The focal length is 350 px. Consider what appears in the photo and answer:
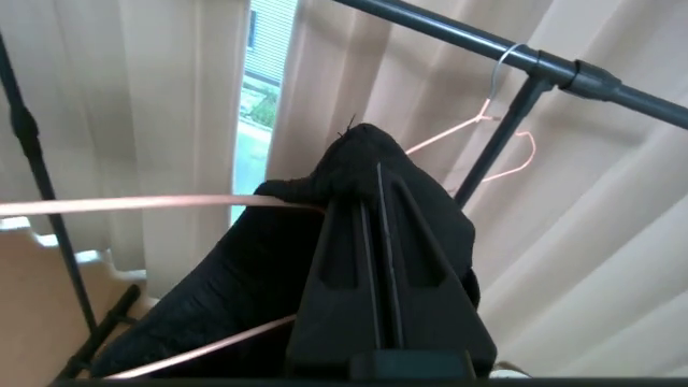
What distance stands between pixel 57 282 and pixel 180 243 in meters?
0.535

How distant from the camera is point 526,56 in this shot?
1.275ft

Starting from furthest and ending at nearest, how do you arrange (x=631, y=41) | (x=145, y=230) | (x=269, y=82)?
(x=145, y=230)
(x=269, y=82)
(x=631, y=41)

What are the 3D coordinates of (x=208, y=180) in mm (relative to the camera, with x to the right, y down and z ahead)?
(-345, -35, 892)

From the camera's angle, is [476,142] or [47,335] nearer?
[476,142]

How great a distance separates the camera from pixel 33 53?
77.8 centimetres

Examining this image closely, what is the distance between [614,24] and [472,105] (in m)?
0.225

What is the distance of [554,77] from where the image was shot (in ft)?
1.288

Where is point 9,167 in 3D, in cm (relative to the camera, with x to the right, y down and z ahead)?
(-102.8, -8.1, 104.8)

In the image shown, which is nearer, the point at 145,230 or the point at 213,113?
the point at 213,113

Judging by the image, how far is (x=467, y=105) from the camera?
62.1 cm

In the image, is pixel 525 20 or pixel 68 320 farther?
pixel 68 320

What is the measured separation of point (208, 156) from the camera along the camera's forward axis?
0.846m

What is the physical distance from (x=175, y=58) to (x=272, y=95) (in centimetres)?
21.2

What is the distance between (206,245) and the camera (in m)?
1.048

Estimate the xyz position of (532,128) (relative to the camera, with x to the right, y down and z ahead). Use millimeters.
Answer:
(347, -118, 619)

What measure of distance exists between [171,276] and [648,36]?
1.330 metres

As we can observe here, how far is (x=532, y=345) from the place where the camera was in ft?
3.003

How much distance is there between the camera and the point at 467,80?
0.598m

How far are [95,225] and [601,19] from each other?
139.7 cm

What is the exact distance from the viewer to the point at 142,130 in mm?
821

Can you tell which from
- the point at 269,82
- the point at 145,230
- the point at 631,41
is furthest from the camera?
the point at 145,230

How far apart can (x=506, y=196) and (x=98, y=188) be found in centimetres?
109.9
